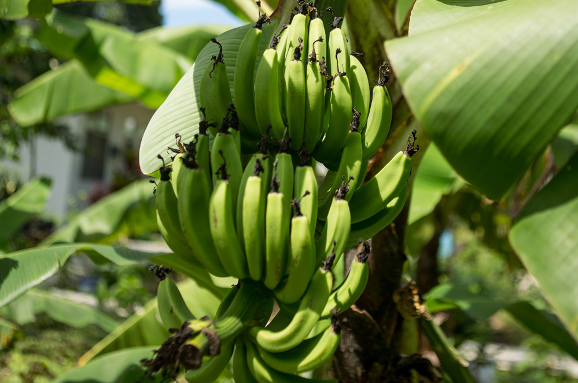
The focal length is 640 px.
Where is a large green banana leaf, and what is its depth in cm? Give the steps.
Pixel: (86, 88)
Endpoints: (10, 112), (225, 28)
Apparent size = sqrt((225 - 10)^2 + (112 - 28)^2) = 231 px
Actual size ≈ 77.1 cm
Depth = focal length * actual size / apparent size = 640 * 77.1 / 231 = 213.6 cm
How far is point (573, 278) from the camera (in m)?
0.974
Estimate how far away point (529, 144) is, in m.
0.927
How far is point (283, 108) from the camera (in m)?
1.011
